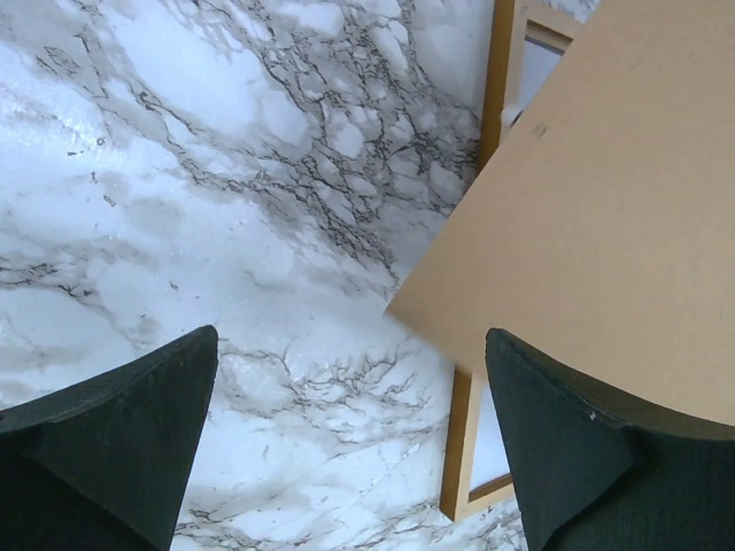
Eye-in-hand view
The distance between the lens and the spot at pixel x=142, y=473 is 0.100 m.
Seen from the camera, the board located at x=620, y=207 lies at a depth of 0.185 m.
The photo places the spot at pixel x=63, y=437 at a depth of 0.075 m.
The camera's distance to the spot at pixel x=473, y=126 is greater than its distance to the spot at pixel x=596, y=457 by 0.272 m.
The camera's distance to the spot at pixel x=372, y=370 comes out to 0.339 m.
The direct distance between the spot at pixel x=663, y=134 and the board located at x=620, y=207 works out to 0.033 m.
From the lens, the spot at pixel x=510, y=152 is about 0.196 m away.
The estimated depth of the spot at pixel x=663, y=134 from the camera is 0.181 m.
